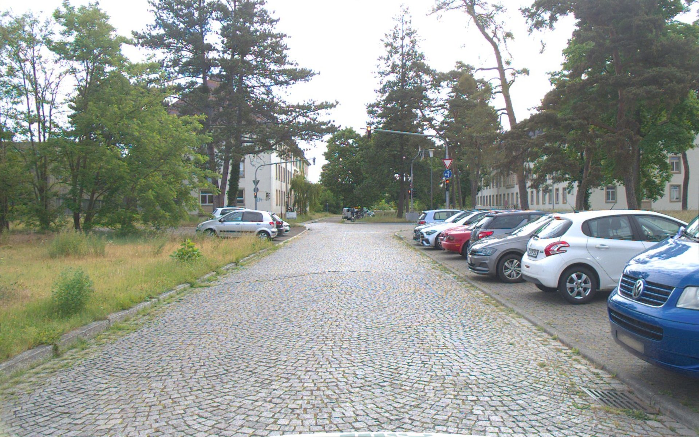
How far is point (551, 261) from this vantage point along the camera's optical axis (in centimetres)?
994

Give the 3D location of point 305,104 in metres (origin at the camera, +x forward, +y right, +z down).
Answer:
(47.78, -4.08, -8.54)

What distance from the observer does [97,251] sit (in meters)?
18.2

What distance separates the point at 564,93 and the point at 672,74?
515 cm

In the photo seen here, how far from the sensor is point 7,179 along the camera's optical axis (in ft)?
80.6

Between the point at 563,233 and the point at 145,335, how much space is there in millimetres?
6781

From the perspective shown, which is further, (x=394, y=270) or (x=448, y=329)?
(x=394, y=270)

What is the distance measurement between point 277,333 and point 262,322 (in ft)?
2.61

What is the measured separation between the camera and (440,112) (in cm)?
7296

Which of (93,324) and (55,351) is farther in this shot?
(93,324)

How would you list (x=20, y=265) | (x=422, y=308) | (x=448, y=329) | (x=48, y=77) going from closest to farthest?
(x=448, y=329), (x=422, y=308), (x=20, y=265), (x=48, y=77)

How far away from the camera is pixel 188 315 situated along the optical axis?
885 cm

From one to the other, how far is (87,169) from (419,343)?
24.4 meters

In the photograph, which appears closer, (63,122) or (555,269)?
(555,269)

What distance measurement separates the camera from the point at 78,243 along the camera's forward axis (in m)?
18.0

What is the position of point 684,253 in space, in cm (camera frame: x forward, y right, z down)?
(523, 294, 32)

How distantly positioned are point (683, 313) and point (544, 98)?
88.1 ft

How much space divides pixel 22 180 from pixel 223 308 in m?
19.8

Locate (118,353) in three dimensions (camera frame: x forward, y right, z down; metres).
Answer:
(6.58, -2.65, 1.47)

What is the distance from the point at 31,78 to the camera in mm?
23198

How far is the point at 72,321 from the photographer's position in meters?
7.70

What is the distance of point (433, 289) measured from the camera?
37.4 feet

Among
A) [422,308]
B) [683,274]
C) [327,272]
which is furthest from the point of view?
[327,272]
